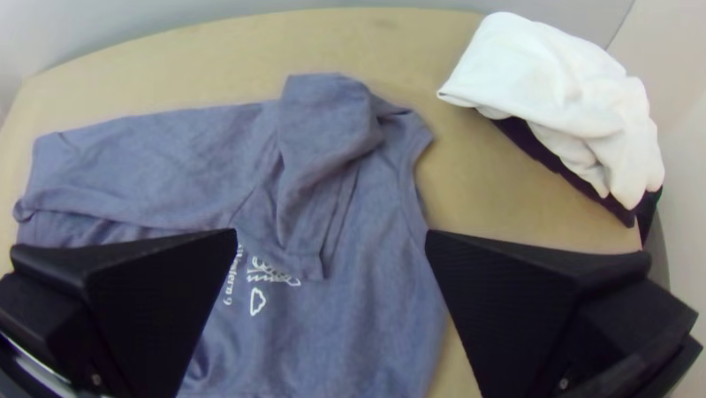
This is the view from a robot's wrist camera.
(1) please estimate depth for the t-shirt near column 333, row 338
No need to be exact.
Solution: Looks like 9 inches.
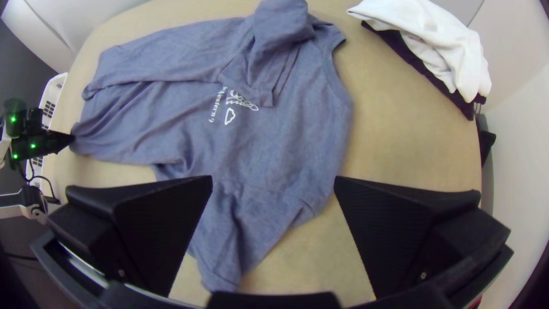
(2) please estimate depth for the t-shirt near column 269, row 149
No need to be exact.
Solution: Looks like 9 inches.
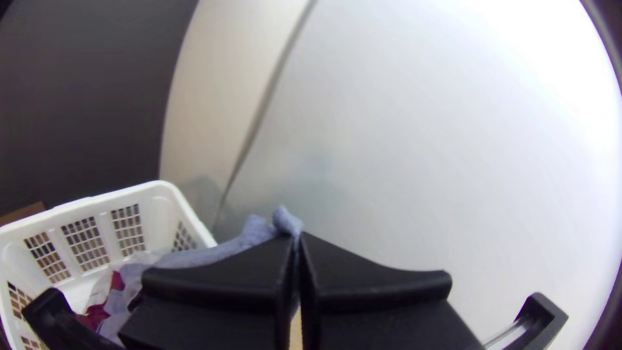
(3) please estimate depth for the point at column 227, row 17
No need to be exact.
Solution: Looks like 22 inches.
